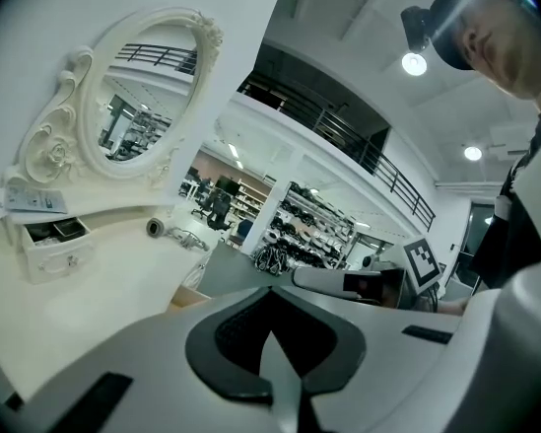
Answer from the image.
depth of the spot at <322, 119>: 10.3 feet
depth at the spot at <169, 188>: 2.7 feet
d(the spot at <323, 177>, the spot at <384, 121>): 9.6 feet
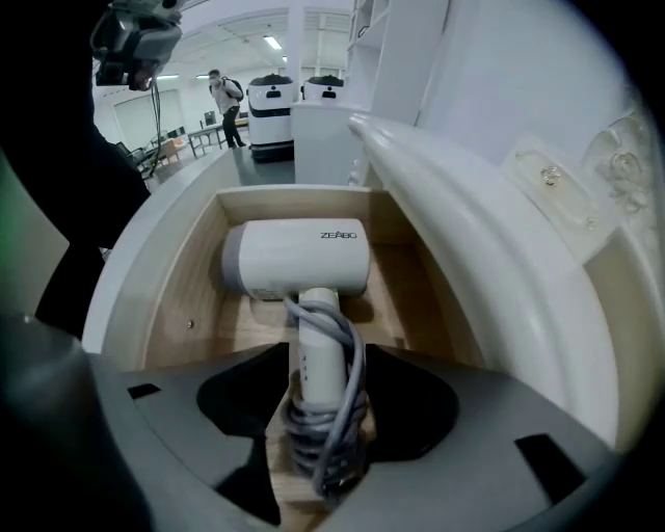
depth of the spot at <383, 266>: 0.6 feet
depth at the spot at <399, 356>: 0.2 feet
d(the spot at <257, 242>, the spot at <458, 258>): 0.4 feet
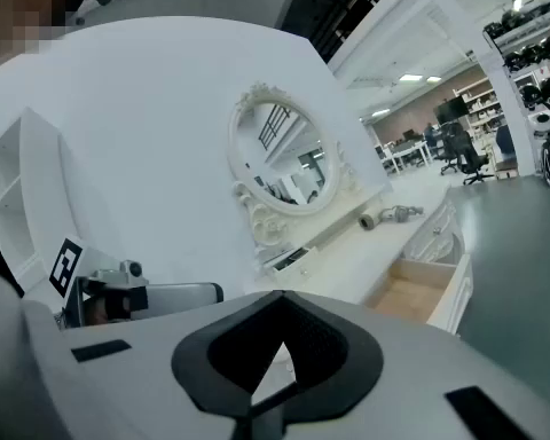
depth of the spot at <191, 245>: 2.2 feet
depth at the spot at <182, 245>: 2.2 feet
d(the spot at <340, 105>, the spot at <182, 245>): 3.8 feet
